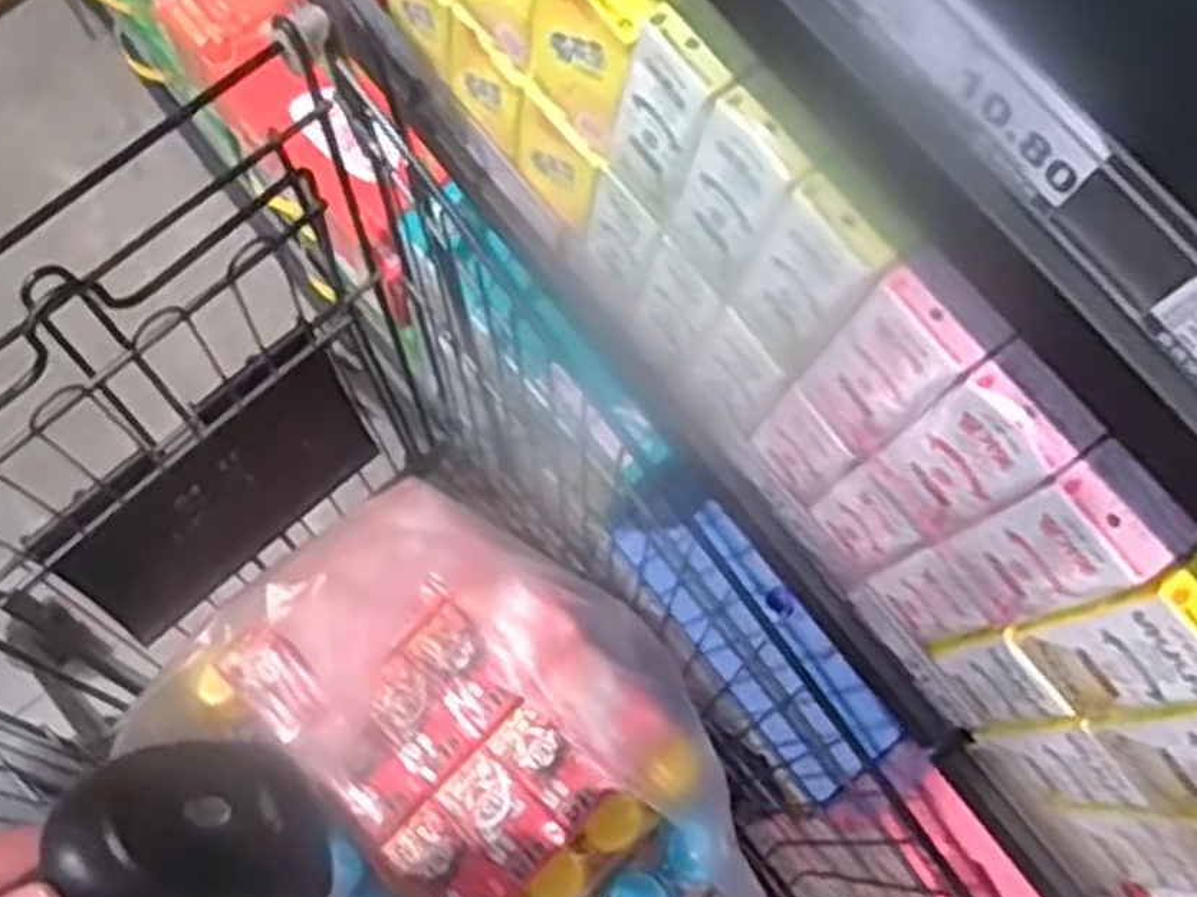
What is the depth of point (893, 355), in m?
0.483
